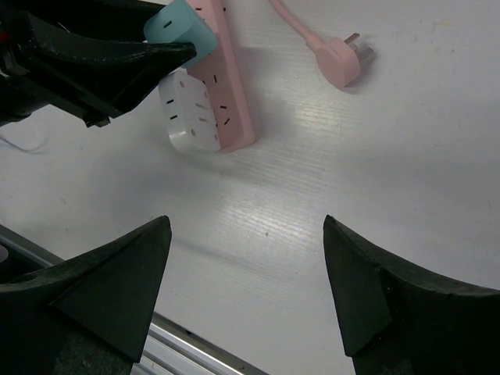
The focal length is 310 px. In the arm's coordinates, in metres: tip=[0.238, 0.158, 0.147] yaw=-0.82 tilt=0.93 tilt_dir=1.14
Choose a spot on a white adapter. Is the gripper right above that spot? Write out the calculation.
White adapter: pixel (191, 126)
Spot straight below the gripper: (322, 201)
Error right in the picture ≈ -0.083 m
Error up in the picture ≈ 0.061 m
Picture right, in the arm's axes = (cos(yaw), sin(yaw)) = (cos(-0.82), sin(-0.82)) = (0.682, -0.731)
Picture up, in the arm's axes = (-sin(yaw), cos(yaw)) = (0.731, 0.682)
Move = error right · picture right + error up · picture up = -0.083 · (0.682, -0.731) + 0.061 · (0.731, 0.682) = (-0.012, 0.102) m
Goal = tip + move = (0.238, 0.158) + (-0.012, 0.102) = (0.226, 0.260) m
Distance to move = √((-0.012)² + 0.102²) = 0.103 m
Lined up (within 0.02 m)? 0.103 ≥ 0.02, so no
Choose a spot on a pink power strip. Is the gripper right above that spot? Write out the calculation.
Pink power strip: pixel (217, 70)
Spot straight below the gripper: (322, 201)
Error right in the picture ≈ -0.091 m
Error up in the picture ≈ 0.121 m
Picture right, in the arm's axes = (cos(yaw), sin(yaw)) = (cos(-0.82), sin(-0.82)) = (0.682, -0.731)
Picture up, in the arm's axes = (-sin(yaw), cos(yaw)) = (0.731, 0.682)
Move = error right · picture right + error up · picture up = -0.091 · (0.682, -0.731) + 0.121 · (0.731, 0.682) = (0.026, 0.149) m
Goal = tip + move = (0.238, 0.158) + (0.026, 0.149) = (0.264, 0.307) m
Distance to move = √(0.026² + 0.149²) = 0.151 m
Lined up (within 0.02 m)? 0.151 ≥ 0.02, so no
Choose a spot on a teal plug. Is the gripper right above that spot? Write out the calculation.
Teal plug: pixel (177, 23)
Spot straight below the gripper: (322, 201)
Error right in the picture ≈ -0.088 m
Error up in the picture ≈ 0.138 m
Picture right, in the arm's axes = (cos(yaw), sin(yaw)) = (cos(-0.82), sin(-0.82)) = (0.682, -0.731)
Picture up, in the arm's axes = (-sin(yaw), cos(yaw)) = (0.731, 0.682)
Move = error right · picture right + error up · picture up = -0.088 · (0.682, -0.731) + 0.138 · (0.731, 0.682) = (0.041, 0.158) m
Goal = tip + move = (0.238, 0.158) + (0.041, 0.158) = (0.279, 0.316) m
Distance to move = √(0.041² + 0.158²) = 0.163 m
Lined up (within 0.02 m)? 0.163 ≥ 0.02, so no
